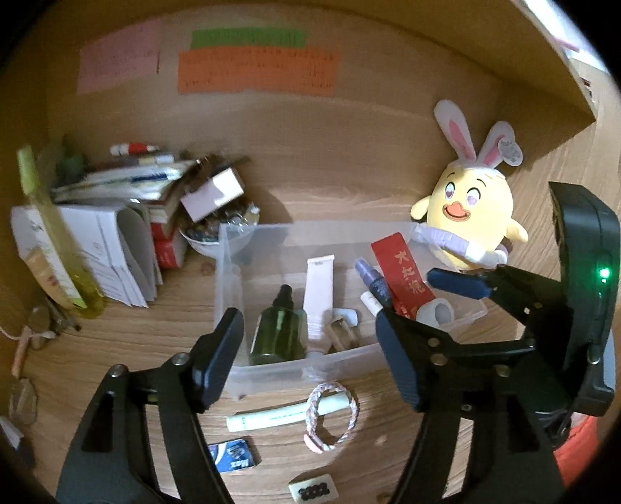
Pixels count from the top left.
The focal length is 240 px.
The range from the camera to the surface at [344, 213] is 16 in.
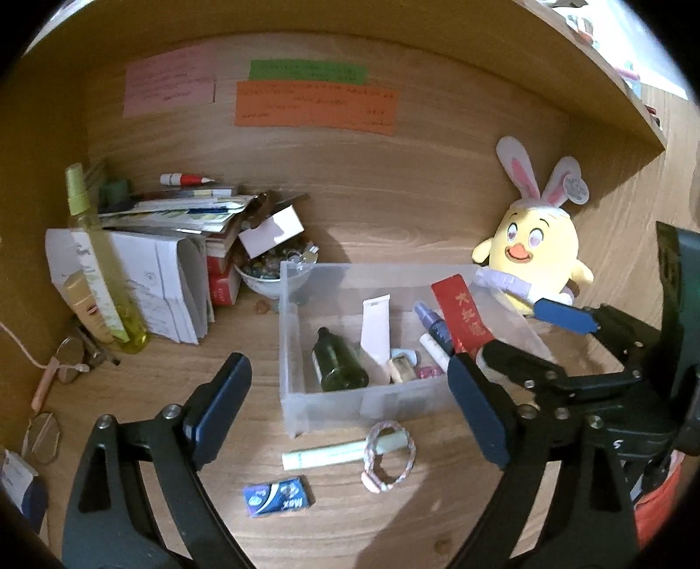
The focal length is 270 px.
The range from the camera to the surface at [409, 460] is 8 in.
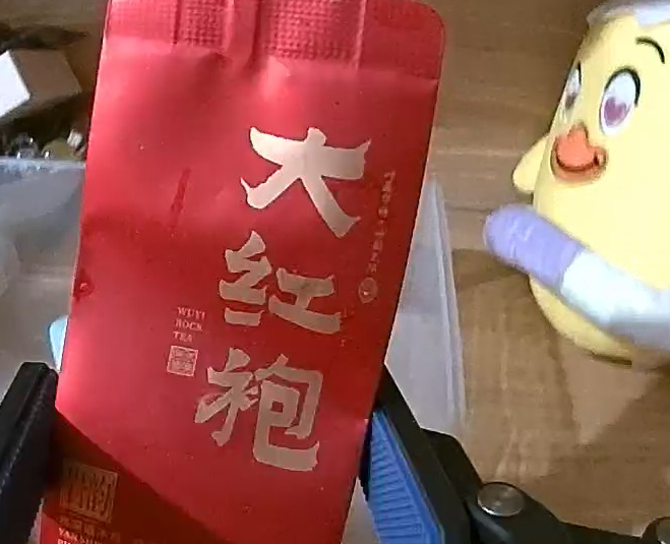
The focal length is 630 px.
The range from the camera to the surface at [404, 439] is 4 in.
